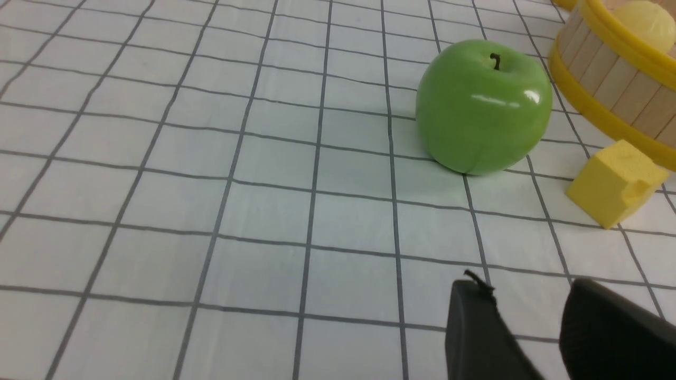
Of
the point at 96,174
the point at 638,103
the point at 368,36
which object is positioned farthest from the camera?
the point at 368,36

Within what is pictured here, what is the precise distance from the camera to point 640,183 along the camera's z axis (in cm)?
28.1

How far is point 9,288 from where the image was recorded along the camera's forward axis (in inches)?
8.34

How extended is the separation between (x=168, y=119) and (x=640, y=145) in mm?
333

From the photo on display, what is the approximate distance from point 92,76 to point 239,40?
0.364ft

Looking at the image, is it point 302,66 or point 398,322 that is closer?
point 398,322

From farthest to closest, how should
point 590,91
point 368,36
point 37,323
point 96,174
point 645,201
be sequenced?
point 368,36 → point 590,91 → point 645,201 → point 96,174 → point 37,323

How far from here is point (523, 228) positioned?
288 mm

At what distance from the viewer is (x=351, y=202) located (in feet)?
0.91

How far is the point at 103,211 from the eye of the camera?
9.67 inches

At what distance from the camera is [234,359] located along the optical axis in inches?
8.16

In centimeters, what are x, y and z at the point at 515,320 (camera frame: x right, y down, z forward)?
(8.9, 6.3, 24.4)

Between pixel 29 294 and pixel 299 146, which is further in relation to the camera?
pixel 299 146

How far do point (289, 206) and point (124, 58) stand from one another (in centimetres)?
17.0

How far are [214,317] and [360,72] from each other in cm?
22.8

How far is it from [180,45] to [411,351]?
0.27 metres

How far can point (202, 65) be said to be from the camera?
13.46 inches

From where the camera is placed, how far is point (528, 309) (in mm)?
249

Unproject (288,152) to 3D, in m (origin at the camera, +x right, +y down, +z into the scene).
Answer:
(-0.033, -0.027, 0.297)

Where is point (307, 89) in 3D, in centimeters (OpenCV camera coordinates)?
(-2.4, -7.7, 34.5)

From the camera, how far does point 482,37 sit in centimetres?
44.4

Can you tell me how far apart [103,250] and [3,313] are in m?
0.05
